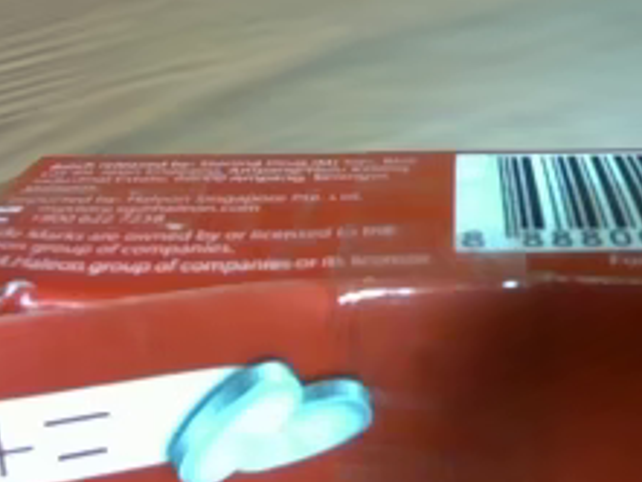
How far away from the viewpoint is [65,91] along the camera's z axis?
1.273ft

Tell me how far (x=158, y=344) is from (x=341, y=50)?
30.2 centimetres

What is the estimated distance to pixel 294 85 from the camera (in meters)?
0.357

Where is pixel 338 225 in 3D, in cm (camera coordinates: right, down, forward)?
(0.2, -0.1, 6.9)

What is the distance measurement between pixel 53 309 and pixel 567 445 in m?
0.034

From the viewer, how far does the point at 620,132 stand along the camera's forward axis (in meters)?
0.315

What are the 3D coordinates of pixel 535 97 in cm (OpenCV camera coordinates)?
(7.6, -5.1, 32.6)

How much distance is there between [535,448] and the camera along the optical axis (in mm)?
61

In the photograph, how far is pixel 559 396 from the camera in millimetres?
60

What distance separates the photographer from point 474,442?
0.062 m

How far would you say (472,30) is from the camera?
33.8 centimetres

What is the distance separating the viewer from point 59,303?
0.062 metres

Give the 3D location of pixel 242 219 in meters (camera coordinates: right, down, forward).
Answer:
(-0.005, -0.002, 0.072)

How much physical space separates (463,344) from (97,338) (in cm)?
2.3

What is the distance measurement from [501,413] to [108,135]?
1.100 feet

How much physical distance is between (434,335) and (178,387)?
17 mm

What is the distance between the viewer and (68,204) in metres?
0.077
